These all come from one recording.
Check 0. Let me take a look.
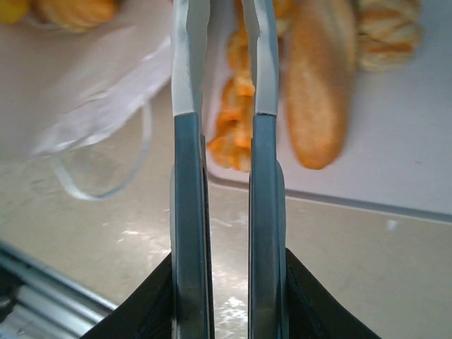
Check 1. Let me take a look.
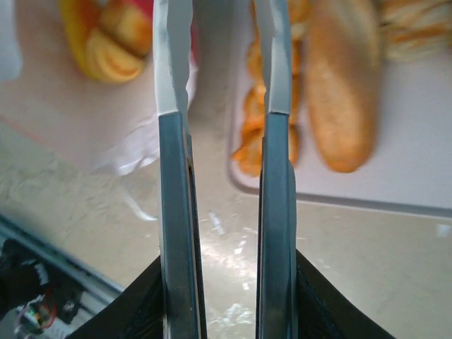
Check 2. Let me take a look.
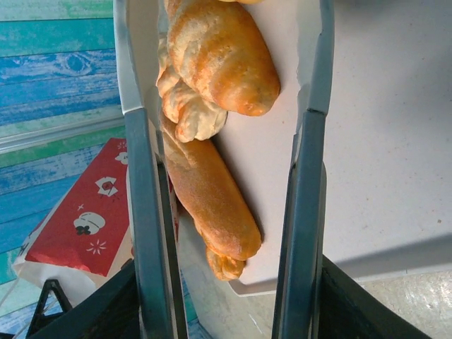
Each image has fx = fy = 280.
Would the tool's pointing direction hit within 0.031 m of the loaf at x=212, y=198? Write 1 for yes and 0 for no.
0

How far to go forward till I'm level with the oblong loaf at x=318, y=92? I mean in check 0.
0.200 m

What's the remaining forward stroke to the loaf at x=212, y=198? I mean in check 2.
0.138 m

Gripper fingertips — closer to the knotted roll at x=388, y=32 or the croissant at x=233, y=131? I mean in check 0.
the croissant

